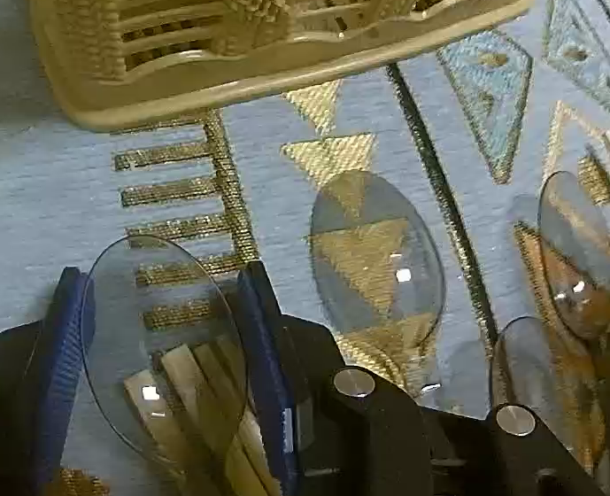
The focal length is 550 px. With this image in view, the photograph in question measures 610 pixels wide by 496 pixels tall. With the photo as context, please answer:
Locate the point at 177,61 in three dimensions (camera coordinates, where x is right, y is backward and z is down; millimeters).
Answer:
(-30, -125, -45)

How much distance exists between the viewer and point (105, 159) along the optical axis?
137 mm

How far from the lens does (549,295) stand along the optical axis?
0.157 m

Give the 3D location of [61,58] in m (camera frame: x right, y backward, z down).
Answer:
(-0.057, -0.115, -0.045)

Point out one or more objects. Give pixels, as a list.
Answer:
- clear plastic spoon [157,342]

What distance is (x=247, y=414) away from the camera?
127mm

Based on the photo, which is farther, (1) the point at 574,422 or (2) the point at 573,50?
(2) the point at 573,50

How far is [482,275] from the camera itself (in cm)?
15.3

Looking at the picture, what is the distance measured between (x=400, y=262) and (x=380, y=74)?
2.37 inches

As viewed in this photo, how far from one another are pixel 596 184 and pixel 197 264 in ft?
0.460

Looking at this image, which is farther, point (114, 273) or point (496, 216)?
point (496, 216)

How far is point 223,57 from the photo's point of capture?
0.132 m

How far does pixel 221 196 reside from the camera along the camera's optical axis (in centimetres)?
14.1

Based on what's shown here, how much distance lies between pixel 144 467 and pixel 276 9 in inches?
4.42

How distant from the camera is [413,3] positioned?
141 millimetres

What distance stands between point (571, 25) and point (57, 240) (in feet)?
0.694

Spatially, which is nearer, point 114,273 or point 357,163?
point 114,273

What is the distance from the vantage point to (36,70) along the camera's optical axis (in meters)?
0.139
